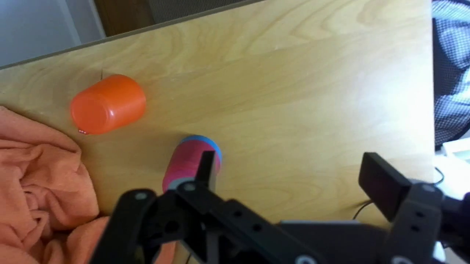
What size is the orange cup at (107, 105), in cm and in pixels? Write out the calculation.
Real size ≈ 10.1 cm
Edge pixels: (74, 122), (141, 89)
Size in pixels = sqrt((141 - 74)^2 + (122 - 89)^2) = 75 px
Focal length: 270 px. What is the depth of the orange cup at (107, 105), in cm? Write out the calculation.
Distance = focal length * real size / size in pixels = 270 * 10.1 / 75 = 36.4 cm
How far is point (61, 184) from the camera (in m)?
0.419
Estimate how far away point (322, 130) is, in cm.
41.5
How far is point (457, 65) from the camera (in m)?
0.746
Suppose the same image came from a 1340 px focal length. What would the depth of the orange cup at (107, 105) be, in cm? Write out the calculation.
Distance = focal length * real size / size in pixels = 1340 * 10.1 / 75 = 180.5 cm
